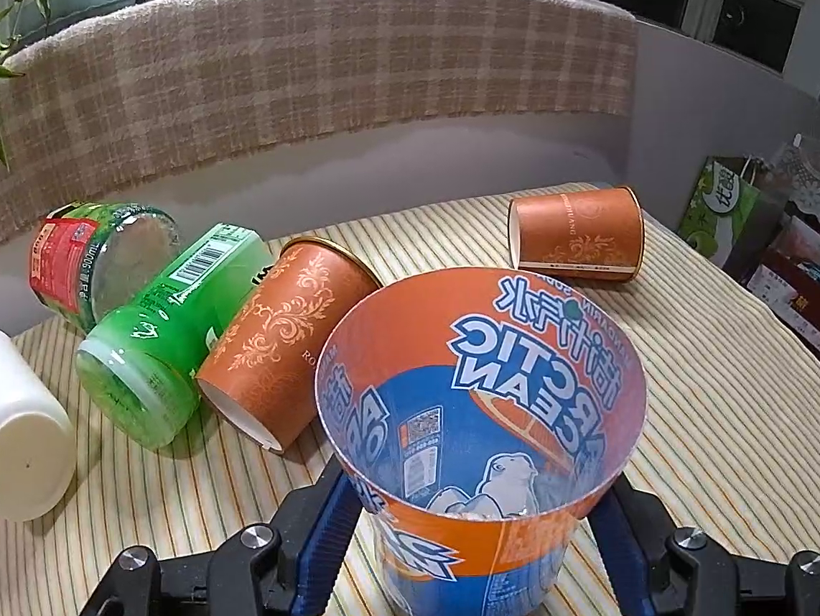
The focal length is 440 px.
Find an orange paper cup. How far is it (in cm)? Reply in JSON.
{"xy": [575, 233], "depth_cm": 27.5}
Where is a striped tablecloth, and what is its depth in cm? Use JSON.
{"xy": [721, 430], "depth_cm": 23.5}
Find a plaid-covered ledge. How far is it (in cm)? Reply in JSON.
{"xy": [299, 64], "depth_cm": 25.2}
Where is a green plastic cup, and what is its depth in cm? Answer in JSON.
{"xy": [169, 344], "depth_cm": 15.9}
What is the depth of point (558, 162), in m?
0.468
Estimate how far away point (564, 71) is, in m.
0.374
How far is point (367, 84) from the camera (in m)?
0.293
